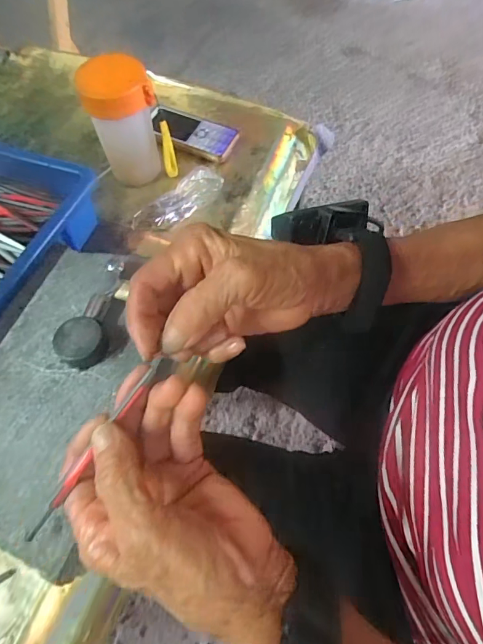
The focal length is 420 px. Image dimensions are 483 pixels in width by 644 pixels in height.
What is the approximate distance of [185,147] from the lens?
52.3 centimetres

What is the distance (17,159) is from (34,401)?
26.6 cm

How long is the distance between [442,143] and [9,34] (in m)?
1.57

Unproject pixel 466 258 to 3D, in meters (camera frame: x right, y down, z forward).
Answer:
(0.159, -0.046, 0.293)

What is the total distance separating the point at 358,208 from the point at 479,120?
1.38 metres

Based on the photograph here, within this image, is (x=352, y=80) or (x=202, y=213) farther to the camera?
(x=352, y=80)

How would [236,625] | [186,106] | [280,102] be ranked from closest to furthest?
[236,625] → [186,106] → [280,102]

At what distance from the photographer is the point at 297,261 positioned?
0.22m

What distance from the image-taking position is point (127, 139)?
0.47 metres

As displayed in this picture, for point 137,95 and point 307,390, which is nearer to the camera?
point 137,95

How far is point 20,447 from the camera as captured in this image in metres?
0.32

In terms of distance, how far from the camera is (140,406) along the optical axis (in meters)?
0.23

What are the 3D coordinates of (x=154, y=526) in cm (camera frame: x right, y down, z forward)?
(-3.6, 8.3, 18.3)

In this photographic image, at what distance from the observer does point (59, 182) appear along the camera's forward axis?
0.44 metres

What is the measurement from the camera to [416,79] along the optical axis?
1.44m

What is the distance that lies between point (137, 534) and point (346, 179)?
1.23 metres

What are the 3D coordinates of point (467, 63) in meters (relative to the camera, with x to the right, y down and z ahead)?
(0.835, -0.956, 1.460)

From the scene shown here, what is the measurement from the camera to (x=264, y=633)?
184mm

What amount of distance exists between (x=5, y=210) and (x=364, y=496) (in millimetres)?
449

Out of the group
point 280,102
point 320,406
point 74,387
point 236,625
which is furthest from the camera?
point 280,102

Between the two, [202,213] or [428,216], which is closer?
[202,213]

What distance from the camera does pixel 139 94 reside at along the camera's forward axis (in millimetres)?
402

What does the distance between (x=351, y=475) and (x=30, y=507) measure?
0.28 m
